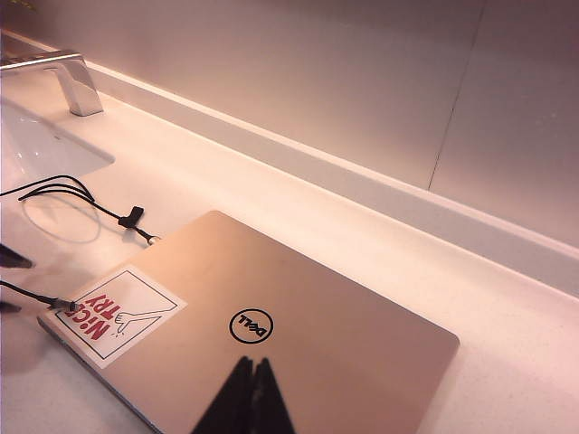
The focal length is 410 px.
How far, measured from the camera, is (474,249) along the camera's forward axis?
1.715 feet

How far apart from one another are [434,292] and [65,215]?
46.6 cm

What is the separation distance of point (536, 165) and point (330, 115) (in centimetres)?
26.3

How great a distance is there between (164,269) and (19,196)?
0.285 meters

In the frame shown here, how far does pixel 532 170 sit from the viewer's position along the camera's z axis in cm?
45.4

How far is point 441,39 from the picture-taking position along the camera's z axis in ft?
1.459

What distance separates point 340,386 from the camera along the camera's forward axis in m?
0.337

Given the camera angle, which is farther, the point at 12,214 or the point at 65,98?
the point at 65,98

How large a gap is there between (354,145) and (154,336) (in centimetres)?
36.2

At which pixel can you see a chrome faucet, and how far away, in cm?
(71,80), 74.5 cm

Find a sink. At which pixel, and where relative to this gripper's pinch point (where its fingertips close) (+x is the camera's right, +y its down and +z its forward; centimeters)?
(45, 149), offset (-40.0, -14.6, 58.3)

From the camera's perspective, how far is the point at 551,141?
43.0cm

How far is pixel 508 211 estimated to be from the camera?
1.611 ft

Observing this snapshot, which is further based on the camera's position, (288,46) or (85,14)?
(85,14)

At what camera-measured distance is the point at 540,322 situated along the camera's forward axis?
43.9 centimetres

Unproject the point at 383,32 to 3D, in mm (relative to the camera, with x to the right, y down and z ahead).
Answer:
(102, -213, 478)

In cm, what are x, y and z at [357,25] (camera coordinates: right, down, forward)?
(7.5, -22.7, 49.3)

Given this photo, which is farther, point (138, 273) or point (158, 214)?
point (158, 214)

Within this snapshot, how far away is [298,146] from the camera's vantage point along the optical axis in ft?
2.063
